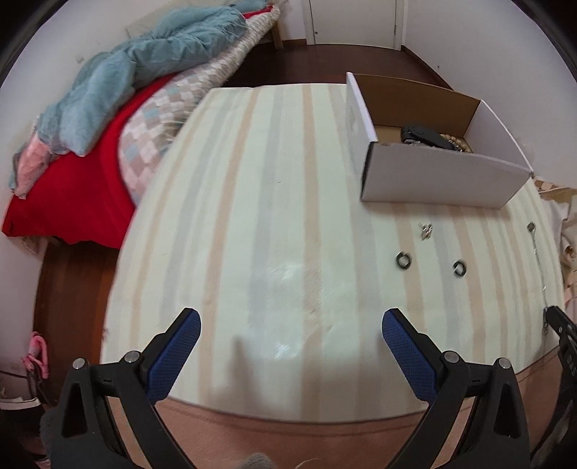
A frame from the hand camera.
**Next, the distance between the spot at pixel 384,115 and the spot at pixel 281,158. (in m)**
approx. 0.135 m

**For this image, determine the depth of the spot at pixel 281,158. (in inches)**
approx. 8.7 in

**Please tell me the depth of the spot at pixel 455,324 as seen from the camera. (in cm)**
approx. 13.4 cm

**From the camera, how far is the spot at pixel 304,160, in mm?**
approx. 217 mm

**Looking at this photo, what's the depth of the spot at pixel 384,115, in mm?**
approx. 211 mm

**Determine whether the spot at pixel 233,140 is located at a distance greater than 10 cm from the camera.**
yep

